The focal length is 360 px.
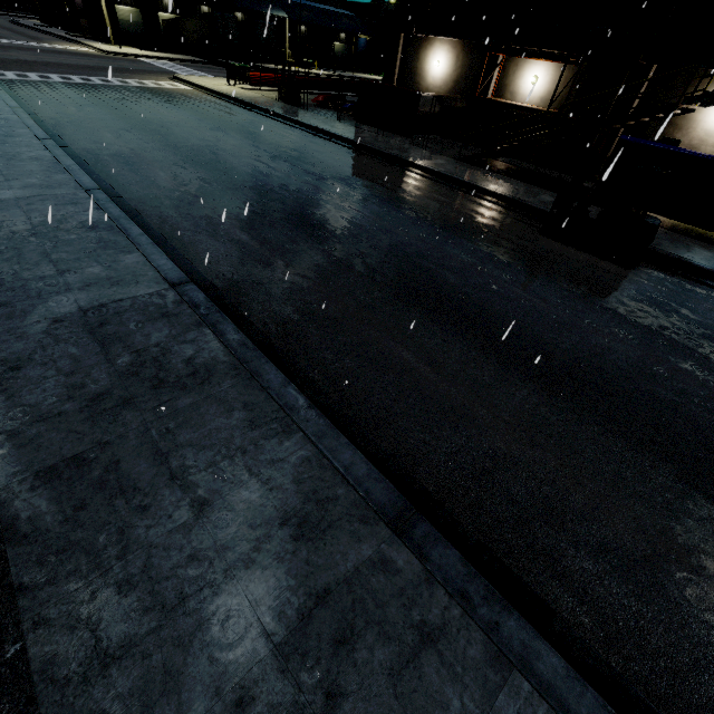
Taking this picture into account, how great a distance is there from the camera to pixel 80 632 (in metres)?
2.49

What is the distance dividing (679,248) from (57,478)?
15.1m

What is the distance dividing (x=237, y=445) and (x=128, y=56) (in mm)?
50618

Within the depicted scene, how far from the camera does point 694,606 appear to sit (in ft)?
11.1

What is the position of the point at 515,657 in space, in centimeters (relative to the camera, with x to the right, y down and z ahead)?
(119, 225, 267)

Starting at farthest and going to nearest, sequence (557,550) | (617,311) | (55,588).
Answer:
(617,311)
(557,550)
(55,588)

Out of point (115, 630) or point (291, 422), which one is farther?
point (291, 422)

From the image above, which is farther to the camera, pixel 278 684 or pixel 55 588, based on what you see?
pixel 55 588

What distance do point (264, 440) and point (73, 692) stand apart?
85.2 inches

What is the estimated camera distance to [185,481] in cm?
340

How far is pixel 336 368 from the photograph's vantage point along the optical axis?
5227mm

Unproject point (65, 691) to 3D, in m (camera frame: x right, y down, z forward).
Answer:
(-1.85, 2.12, 2.27)

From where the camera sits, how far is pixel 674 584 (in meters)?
3.50

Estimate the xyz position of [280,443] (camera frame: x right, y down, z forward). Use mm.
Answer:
(-822, 930, 3842)

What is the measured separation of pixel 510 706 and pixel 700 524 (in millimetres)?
3256

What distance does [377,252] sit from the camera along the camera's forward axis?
8.42 metres

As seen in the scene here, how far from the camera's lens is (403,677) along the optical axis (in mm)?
2520

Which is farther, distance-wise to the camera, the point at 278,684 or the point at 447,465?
the point at 447,465

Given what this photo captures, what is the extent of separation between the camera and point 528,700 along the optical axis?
251cm

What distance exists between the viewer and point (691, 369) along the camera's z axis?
6.36 m

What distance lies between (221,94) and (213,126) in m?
9.75

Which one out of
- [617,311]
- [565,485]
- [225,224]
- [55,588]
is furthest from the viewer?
[225,224]

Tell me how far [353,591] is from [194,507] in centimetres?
157
